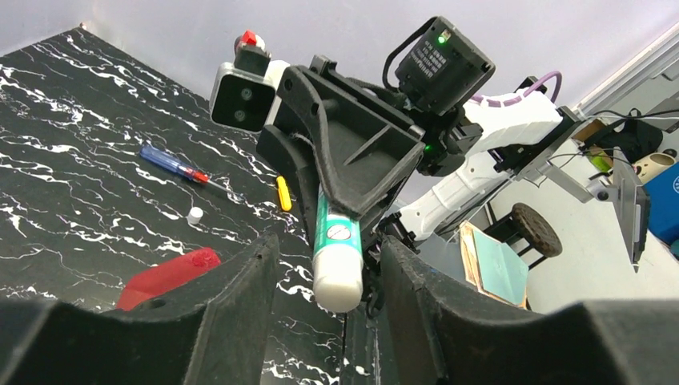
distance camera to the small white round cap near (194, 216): 56.0 centimeters
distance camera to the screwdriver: 59.7 centimeters
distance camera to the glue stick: 12.4 centimeters
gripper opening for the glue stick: 1.8 centimeters
